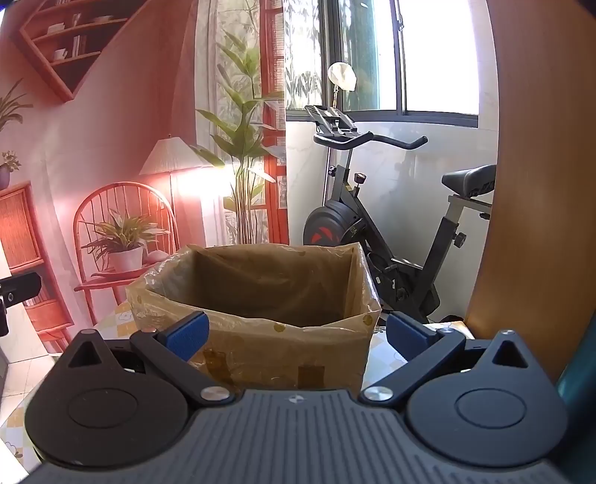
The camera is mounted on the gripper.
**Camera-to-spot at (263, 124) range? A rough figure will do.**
about 1.04 meters

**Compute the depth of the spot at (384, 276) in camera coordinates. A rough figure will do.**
about 1.09 meters

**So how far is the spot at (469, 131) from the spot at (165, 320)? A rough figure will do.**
about 1.21 meters

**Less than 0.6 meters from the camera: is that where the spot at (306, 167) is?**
no

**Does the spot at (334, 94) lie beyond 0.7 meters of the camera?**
yes

